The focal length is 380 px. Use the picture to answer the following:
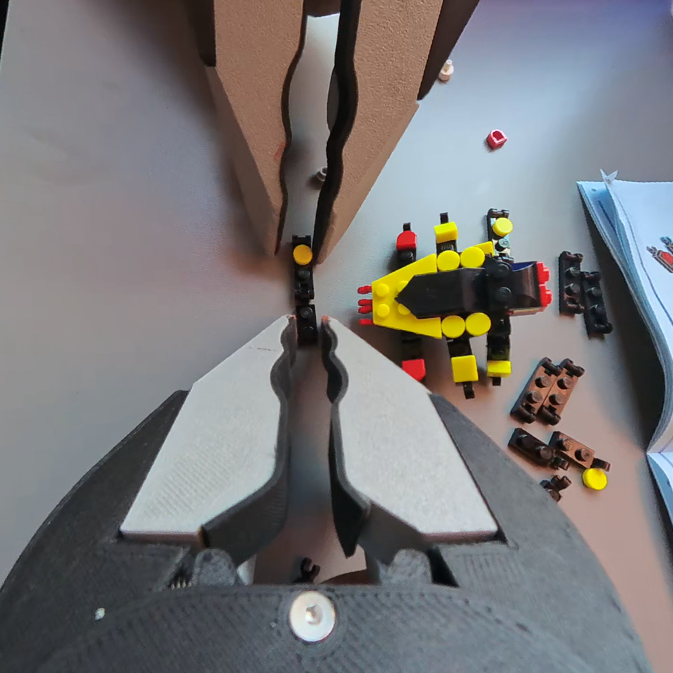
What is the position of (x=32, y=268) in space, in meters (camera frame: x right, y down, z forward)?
(-0.121, -0.026, 0.142)

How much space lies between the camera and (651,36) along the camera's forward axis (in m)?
0.237

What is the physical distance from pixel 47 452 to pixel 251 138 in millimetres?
128

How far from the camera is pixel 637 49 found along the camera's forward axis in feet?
0.764

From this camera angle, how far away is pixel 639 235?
0.598 ft

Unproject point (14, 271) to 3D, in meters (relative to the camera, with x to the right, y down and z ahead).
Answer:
(-0.127, -0.025, 0.141)

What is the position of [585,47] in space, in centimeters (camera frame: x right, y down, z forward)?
(13.5, -15.7, 22.7)

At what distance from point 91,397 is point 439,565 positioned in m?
0.131

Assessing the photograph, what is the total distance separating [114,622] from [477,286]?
13.2 centimetres

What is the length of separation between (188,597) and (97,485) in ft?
0.105

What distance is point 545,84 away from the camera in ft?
0.704

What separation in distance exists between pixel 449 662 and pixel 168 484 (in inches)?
2.07

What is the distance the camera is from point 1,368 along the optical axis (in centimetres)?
13.0

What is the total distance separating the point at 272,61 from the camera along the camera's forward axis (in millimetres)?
113

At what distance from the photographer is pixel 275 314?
15.4cm

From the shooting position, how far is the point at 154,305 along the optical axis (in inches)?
5.78

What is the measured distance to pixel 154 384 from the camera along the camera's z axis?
13.8 centimetres

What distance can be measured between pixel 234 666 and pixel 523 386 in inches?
5.98
